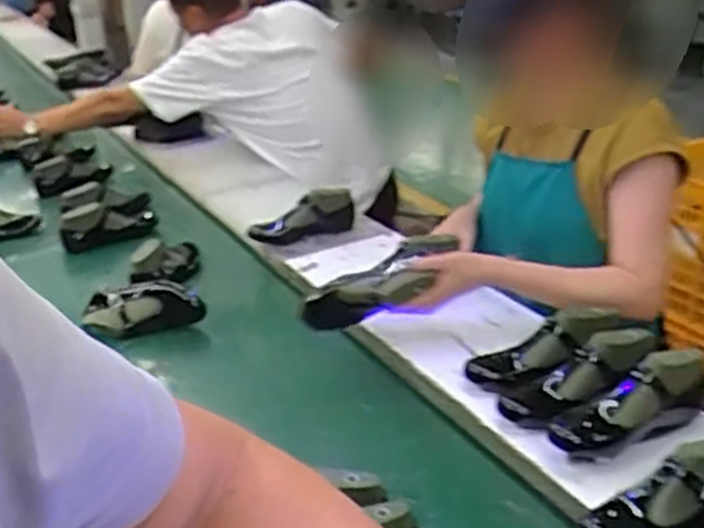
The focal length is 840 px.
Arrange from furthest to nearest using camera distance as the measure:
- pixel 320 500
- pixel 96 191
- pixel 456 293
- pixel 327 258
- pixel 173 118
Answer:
pixel 173 118, pixel 96 191, pixel 327 258, pixel 456 293, pixel 320 500

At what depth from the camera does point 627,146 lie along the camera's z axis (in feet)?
4.047

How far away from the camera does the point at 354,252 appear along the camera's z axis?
1685mm

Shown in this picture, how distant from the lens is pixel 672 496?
35.21 inches

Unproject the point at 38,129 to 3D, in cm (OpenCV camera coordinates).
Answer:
(-96.2, -41.3, 249.3)

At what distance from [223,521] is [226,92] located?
2161 mm

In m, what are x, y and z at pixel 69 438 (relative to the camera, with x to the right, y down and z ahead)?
(-0.099, 0.062, 0.287)

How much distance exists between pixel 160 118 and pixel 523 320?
65.59 inches

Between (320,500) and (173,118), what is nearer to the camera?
(320,500)

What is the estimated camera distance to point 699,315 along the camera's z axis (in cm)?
216.6

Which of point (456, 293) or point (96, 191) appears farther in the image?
point (96, 191)

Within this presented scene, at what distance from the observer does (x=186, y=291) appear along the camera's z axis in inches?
59.26

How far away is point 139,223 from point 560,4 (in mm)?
1065

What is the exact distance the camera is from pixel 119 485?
1.019ft

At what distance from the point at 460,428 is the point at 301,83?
1.499 meters

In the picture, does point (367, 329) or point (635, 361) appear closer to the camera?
point (635, 361)

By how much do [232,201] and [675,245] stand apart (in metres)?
1.094

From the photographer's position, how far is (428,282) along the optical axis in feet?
4.212

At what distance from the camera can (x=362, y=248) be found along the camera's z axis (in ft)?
5.537

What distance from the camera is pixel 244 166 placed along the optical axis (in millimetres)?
2500

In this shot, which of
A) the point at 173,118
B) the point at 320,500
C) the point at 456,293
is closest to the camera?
the point at 320,500

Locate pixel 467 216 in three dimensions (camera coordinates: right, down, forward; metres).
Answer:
(0.229, -0.094, 1.699)

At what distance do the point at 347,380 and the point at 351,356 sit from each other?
0.132ft
